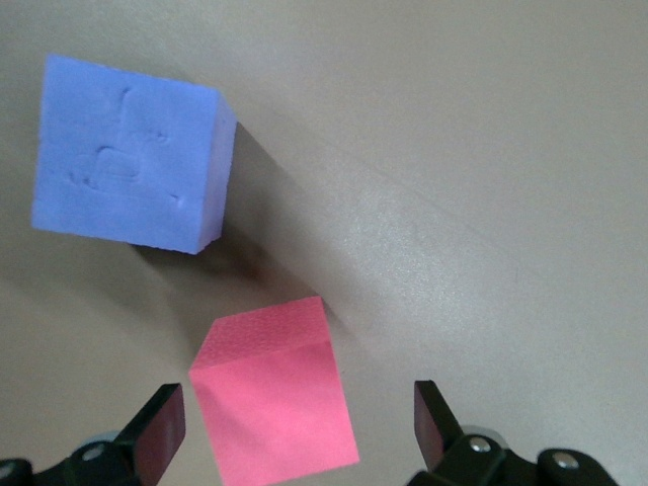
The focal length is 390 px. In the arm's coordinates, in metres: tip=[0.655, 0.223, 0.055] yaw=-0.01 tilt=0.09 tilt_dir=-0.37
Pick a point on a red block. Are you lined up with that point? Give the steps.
Red block: pixel (274, 406)
Where the gripper would land: (300, 387)
Error right in the picture ≈ -0.010 m
Error up in the picture ≈ -0.001 m
Picture right, in the arm's axes = (cos(yaw), sin(yaw)) = (cos(-0.01), sin(-0.01)) = (1.000, -0.010)
Picture up, in the arm's axes = (-sin(yaw), cos(yaw)) = (0.010, 1.000)
Move = error right × picture right + error up × picture up = -0.010 × (1.000, -0.010) + (-0.001) × (0.010, 1.000) = (-0.010, -0.001) m
New position = tip + move = (0.655, 0.223) + (-0.010, -0.001) = (0.645, 0.222) m
Length of the move = √((-0.010)² + (-0.001)²) = 0.010 m
Lined up (within 0.02 m)? 0.010 < 0.02, so yes
